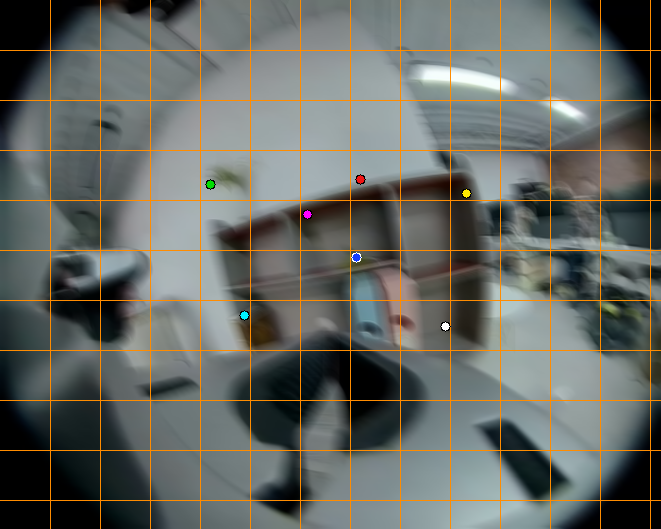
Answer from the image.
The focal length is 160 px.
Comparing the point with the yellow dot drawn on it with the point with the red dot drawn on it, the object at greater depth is the point with the red dot drawn on it.
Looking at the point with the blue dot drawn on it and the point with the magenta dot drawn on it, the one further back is the point with the magenta dot drawn on it.
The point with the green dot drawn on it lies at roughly 0.655 m from the camera.
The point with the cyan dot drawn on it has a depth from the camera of 0.559 m.
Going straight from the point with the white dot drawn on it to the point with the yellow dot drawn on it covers 0.491 m.
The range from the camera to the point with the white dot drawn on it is 0.514 m.
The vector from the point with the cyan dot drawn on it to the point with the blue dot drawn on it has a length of 0.497 m.
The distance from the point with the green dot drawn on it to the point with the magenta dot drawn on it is 0.619 m.
